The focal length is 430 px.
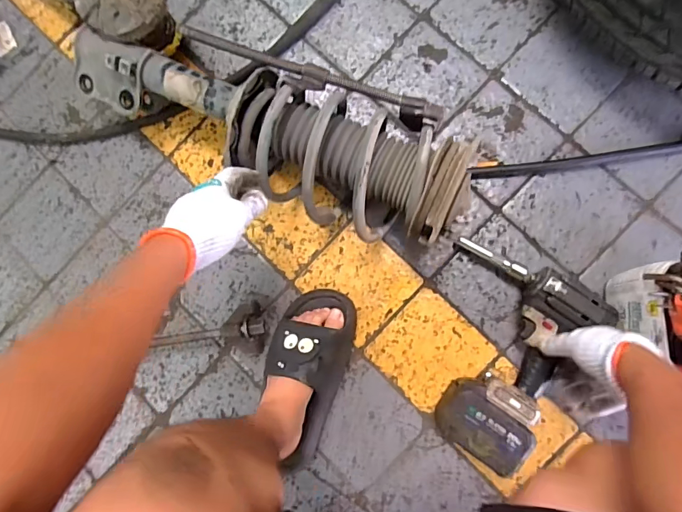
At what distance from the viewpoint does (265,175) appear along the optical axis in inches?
22.25

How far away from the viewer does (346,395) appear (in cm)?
67.5

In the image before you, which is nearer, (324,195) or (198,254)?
(198,254)

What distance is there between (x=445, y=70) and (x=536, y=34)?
0.154m

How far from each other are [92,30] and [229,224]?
42.4 cm

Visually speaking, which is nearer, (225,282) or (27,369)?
(27,369)

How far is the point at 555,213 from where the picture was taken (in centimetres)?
66.0

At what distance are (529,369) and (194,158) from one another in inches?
24.27

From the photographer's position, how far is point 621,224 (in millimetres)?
650

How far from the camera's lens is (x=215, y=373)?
70.4 cm

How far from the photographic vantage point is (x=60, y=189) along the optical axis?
0.749 meters

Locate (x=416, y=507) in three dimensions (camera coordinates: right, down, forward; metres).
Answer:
(0.113, 0.376, 0.648)

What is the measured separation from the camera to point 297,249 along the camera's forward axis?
0.703m

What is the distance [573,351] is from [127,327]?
471mm

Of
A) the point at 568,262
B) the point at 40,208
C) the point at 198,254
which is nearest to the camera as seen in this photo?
the point at 198,254

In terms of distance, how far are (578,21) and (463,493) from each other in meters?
0.723

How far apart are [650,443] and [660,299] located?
0.230 m

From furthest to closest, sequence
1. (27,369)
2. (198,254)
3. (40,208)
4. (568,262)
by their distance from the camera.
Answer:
1. (40,208)
2. (568,262)
3. (198,254)
4. (27,369)

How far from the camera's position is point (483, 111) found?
2.256 ft

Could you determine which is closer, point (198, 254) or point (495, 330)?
point (198, 254)

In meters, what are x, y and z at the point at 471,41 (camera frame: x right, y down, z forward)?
(0.211, -0.346, 0.700)

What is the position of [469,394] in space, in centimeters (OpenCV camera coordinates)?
(17.4, 18.7, 58.5)

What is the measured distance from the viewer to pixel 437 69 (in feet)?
2.306
